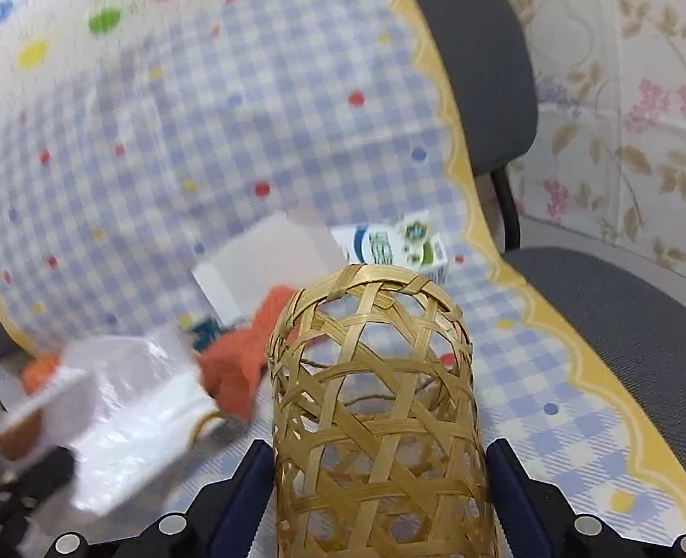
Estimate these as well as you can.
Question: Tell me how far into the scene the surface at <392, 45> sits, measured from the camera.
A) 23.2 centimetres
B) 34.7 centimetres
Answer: B

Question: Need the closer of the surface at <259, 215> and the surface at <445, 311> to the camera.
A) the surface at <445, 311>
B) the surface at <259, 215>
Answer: A

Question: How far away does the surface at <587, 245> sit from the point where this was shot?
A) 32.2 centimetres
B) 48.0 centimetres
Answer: B

